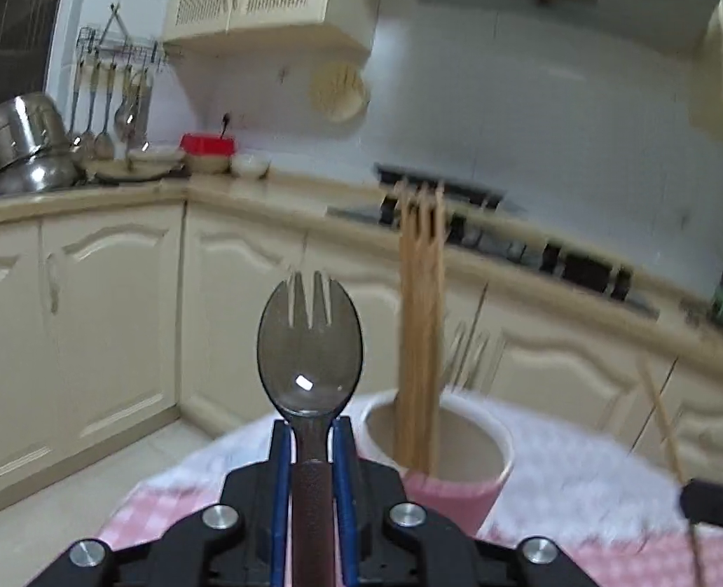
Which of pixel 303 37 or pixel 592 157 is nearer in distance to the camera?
pixel 592 157

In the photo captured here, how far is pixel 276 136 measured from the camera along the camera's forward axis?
1577 millimetres

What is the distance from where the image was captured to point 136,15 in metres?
1.21

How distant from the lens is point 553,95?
3.673ft

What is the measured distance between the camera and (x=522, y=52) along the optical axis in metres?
1.13

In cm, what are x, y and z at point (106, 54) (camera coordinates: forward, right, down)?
(116.8, -86.5, -87.8)

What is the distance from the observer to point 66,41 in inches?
41.04

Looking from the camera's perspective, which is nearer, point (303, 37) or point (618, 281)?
point (618, 281)

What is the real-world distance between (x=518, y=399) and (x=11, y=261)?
1.07 metres

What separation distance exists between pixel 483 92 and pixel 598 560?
1.29 meters

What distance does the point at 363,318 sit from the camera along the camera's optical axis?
35.98 inches

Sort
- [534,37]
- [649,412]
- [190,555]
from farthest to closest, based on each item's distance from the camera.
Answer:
[534,37], [649,412], [190,555]

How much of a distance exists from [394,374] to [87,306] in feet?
2.44

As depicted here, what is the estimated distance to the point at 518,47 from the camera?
3.701 feet

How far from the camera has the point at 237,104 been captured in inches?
63.81

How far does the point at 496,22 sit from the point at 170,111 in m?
1.27

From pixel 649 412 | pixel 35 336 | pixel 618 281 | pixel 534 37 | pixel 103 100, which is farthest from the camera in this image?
pixel 103 100

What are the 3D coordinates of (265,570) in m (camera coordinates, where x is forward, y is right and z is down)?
(0.063, -0.016, 0.049)

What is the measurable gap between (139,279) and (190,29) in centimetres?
98.3

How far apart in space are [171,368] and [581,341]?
1.12 m

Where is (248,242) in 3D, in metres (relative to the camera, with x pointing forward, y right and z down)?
(1.017, -0.271, -0.127)

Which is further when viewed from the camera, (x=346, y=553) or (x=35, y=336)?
(x=35, y=336)

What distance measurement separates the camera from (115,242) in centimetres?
92.0
